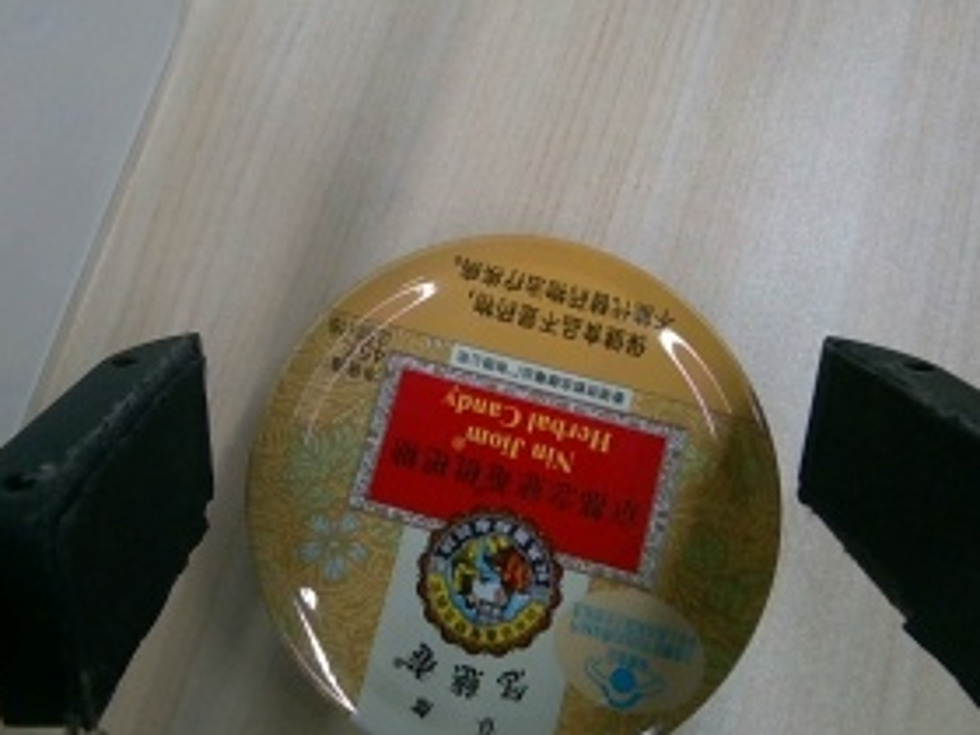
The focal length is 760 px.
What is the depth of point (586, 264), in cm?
10.5
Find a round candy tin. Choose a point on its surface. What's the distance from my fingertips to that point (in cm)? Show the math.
Where the fingertips would meet: at (506, 379), depth ≈ 11.4 cm
Round candy tin: at (516, 491), depth ≈ 10.1 cm
Forward = object depth - fingertip depth = 10.1 - 11.4 = -1.3 cm
Right of the fingertips ≈ 0.0 cm
Down from the fingertips ≈ 1.4 cm
Straight-line distance = √(forward² + right² + down²) = √((-1.3)² + 0.0² + 1.4²) = 1.9 cm
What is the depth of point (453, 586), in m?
0.099
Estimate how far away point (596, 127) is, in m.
0.134
